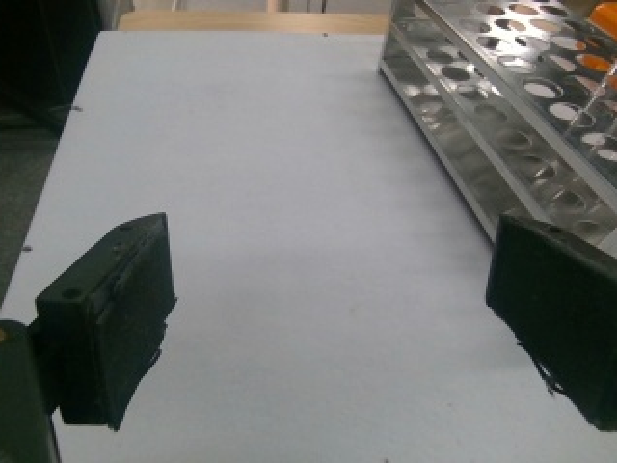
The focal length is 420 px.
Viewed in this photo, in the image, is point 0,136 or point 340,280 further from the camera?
point 0,136

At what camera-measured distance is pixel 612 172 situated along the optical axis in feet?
0.539

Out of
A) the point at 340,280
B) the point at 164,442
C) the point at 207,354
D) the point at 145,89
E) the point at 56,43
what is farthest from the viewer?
the point at 56,43

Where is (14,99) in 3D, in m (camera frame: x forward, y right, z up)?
(1.078, -0.797, 0.358)

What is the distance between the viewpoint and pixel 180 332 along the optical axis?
17.5cm

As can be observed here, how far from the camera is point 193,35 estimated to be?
363mm

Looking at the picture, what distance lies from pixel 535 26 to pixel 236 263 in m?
0.228

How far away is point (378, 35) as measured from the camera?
40.5cm

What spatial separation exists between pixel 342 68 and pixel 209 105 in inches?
4.88

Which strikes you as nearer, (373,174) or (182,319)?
(182,319)

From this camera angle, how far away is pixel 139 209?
0.220m

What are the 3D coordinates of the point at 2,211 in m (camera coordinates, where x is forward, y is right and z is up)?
(1.001, -0.769, 0.051)

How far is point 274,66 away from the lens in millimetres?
341

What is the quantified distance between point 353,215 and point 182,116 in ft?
0.454

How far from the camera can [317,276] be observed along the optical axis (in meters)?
0.204

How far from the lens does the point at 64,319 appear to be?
0.063m

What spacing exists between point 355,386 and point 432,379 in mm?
33
